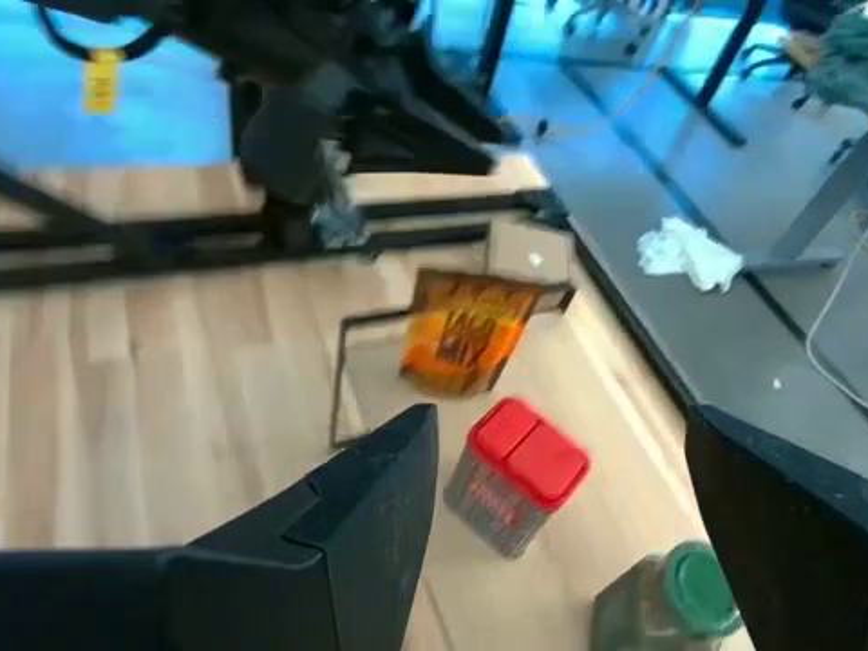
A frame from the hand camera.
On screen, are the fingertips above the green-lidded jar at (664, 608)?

yes

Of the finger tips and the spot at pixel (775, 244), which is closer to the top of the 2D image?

the spot at pixel (775, 244)

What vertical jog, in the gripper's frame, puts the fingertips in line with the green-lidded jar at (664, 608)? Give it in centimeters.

down 16.5

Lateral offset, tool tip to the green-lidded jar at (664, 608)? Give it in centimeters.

right 6.2

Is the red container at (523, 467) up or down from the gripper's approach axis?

down

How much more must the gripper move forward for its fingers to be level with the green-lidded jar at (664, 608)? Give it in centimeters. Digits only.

11.6

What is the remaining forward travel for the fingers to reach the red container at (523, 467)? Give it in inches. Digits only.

7.0

